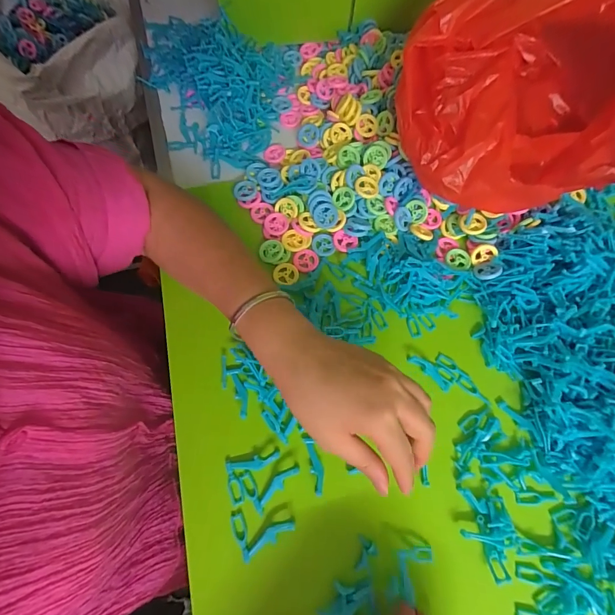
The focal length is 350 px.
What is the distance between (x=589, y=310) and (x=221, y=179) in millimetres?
457

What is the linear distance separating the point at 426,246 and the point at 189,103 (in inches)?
15.46

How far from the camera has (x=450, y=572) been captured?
0.312 meters

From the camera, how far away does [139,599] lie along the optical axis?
0.320 metres

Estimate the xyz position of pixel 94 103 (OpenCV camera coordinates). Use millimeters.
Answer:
(-399, -382, 648)

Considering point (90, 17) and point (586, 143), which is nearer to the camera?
point (586, 143)

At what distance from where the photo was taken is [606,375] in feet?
1.078

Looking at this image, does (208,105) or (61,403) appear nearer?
(61,403)

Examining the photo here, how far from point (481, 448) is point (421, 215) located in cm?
26.9

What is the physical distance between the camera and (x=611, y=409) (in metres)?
0.310

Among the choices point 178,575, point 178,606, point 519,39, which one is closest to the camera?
point 178,575

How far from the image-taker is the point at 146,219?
31.3 centimetres

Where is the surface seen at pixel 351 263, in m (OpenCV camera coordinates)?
(0.052, -0.052, 0.408)

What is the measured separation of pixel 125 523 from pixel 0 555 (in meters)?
0.090

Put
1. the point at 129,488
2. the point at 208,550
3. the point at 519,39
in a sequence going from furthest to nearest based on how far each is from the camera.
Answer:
1. the point at 519,39
2. the point at 208,550
3. the point at 129,488

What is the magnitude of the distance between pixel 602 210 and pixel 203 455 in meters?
0.557

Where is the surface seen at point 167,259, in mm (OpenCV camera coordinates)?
(-133, -45, 329)

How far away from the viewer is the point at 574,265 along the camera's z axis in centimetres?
38.3

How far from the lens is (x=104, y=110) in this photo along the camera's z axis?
662 millimetres

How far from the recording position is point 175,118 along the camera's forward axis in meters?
0.504

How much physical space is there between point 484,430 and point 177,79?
0.607 metres

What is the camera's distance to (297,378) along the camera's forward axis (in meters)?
0.243

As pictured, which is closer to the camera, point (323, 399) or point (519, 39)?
point (323, 399)
